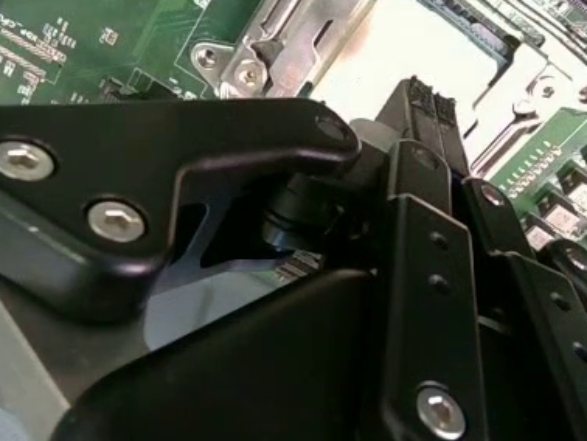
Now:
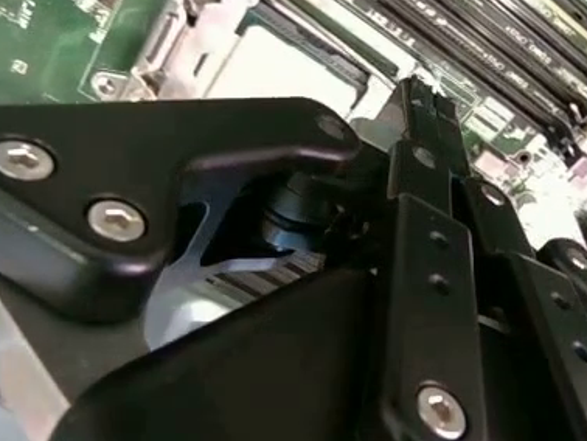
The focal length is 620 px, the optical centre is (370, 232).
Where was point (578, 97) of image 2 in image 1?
out of view
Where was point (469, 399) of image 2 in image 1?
on the gripper
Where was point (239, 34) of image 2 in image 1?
out of view
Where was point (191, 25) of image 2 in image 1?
out of view
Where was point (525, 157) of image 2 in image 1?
out of view
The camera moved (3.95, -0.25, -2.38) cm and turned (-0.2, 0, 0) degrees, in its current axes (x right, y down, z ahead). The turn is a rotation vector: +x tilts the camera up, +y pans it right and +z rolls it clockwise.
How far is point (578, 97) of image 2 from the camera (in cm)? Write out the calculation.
In image 1: out of view, so can't triangulate
Estimated depth ≈ 19.5 cm
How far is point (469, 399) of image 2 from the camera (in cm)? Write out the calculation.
In image 1: it moves with the camera, so can't triangulate
Estimated depth ≈ 7.3 cm
